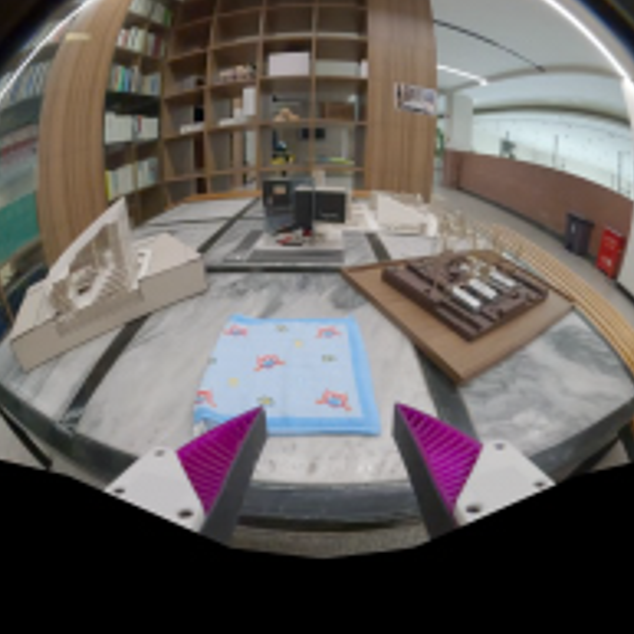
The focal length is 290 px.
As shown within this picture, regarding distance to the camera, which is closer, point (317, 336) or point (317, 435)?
point (317, 435)

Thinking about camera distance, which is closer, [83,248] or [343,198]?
[83,248]

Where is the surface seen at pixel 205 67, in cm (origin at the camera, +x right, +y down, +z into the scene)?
(-138.6, -296.6, 222.3)

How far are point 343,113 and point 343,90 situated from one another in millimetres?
322

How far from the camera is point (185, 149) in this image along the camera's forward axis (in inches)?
109.51

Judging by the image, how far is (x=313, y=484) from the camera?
283 mm

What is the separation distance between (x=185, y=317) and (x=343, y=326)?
0.329 metres

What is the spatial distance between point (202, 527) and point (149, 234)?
1372 millimetres

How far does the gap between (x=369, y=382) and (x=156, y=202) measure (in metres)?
3.195

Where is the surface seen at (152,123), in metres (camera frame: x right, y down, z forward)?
(-1.712, -1.942, 2.052)

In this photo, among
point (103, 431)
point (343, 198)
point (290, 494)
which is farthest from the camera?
point (343, 198)

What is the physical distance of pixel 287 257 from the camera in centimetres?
81.8

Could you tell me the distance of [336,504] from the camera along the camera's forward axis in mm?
261

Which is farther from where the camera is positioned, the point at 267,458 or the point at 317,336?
the point at 317,336

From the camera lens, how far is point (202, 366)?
17.48 inches

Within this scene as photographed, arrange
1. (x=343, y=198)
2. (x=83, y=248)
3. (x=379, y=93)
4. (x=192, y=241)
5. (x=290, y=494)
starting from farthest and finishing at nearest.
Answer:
(x=379, y=93) → (x=192, y=241) → (x=343, y=198) → (x=83, y=248) → (x=290, y=494)

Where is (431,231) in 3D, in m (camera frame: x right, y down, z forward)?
(0.487, -0.357, 1.112)

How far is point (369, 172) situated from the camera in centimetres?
248.4

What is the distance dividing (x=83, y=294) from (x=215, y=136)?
2.926 meters

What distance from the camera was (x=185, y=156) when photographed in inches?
111.27

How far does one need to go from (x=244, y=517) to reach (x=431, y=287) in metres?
0.571

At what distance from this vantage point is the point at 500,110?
13.783 ft

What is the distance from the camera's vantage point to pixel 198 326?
536mm
